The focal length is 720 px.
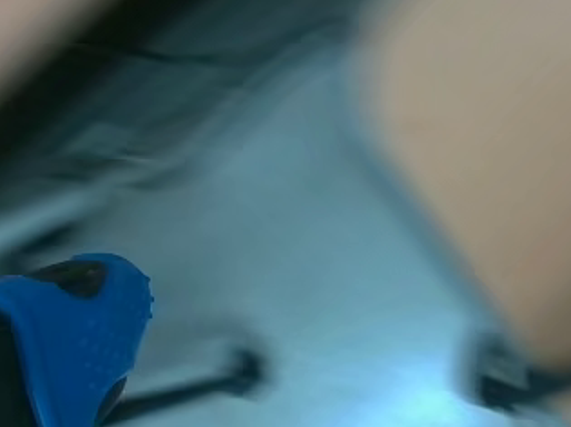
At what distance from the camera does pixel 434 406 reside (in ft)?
3.572

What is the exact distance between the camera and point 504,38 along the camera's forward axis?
0.289m

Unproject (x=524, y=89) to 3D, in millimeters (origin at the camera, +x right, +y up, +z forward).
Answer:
(100, 52, 292)

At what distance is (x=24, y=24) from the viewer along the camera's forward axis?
34.9 centimetres

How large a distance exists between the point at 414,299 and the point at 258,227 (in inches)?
10.37

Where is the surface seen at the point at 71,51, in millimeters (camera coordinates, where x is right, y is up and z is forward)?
(-102, 78, 363)

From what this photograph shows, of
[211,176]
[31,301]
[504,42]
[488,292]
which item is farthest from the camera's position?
[211,176]

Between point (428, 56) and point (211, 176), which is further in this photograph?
point (211, 176)

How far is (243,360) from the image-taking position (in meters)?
1.176

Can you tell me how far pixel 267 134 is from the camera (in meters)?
1.063

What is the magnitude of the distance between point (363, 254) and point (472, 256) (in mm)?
761

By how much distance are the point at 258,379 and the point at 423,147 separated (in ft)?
3.030

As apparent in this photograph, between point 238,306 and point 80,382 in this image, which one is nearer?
point 80,382

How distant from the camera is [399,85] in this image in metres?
0.306

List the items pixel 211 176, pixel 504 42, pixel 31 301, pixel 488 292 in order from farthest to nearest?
pixel 211 176 > pixel 488 292 > pixel 504 42 > pixel 31 301

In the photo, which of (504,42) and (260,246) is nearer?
(504,42)

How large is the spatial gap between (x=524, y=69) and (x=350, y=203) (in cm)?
77.1

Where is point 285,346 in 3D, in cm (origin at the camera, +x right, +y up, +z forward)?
(0.2, -21.6, 114.8)

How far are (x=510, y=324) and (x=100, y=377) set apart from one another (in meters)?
0.251

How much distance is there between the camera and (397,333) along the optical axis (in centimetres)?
108.3

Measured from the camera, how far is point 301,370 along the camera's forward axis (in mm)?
1149

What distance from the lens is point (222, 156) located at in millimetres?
1094

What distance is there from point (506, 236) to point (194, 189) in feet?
2.783
